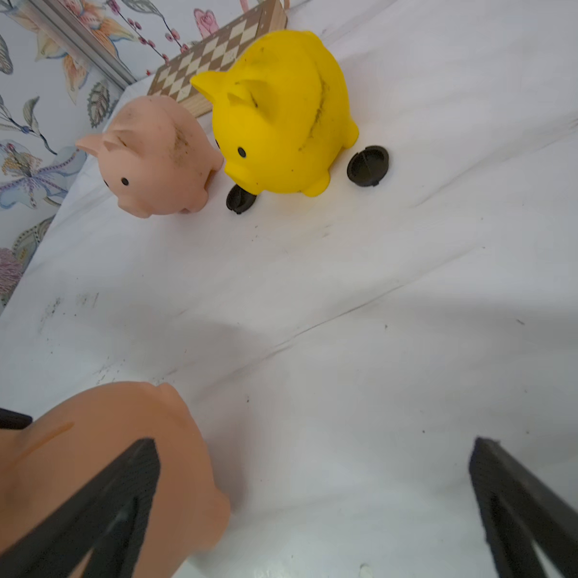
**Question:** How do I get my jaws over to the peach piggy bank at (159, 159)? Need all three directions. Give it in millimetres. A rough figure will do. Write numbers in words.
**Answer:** left by one hundred forty-six millimetres, up by forty-four millimetres, forward by two hundred fifty-six millimetres

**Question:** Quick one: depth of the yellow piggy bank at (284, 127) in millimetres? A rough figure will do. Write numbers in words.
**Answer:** two hundred nineteen millimetres

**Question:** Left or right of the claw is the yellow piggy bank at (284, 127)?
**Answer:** left

